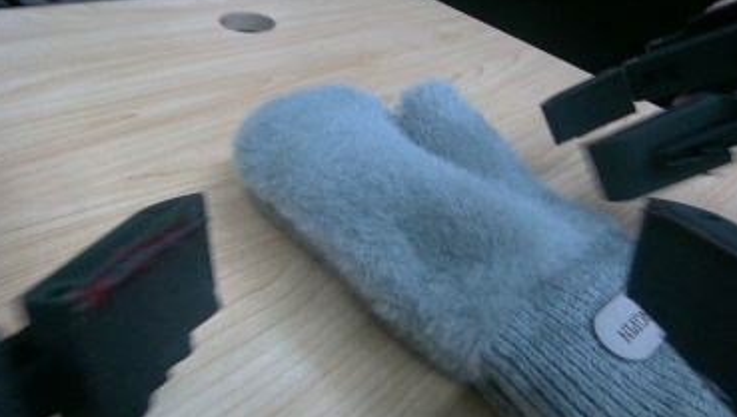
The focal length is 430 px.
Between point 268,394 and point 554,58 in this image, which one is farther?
point 554,58

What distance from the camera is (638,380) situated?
0.135m

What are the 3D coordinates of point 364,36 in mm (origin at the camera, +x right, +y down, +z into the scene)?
(-4, -165, 409)

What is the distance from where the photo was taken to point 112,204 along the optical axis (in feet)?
0.691

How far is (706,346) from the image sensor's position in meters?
0.074

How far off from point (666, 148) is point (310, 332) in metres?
0.142

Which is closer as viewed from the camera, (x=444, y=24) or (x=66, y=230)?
(x=66, y=230)

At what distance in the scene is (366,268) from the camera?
0.156 metres

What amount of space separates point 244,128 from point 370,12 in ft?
1.063

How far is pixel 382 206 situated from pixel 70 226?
0.146 metres

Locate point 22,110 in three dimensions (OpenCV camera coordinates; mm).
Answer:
(-203, -58, 255)

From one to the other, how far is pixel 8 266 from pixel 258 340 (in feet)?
0.353

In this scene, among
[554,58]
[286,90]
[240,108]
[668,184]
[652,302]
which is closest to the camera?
[652,302]

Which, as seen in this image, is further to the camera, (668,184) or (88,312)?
(668,184)

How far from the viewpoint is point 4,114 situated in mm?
249

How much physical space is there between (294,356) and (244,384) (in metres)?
0.020

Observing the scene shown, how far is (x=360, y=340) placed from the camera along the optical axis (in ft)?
0.580

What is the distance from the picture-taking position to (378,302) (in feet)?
0.526

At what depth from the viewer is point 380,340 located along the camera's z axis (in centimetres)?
17.8

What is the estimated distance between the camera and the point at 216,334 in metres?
0.170

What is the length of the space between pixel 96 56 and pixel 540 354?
0.343 metres

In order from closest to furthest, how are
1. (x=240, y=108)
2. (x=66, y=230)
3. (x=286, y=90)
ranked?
(x=66, y=230) < (x=240, y=108) < (x=286, y=90)

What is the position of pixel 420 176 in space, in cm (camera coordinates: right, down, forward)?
(1.9, -1.2, 16.0)
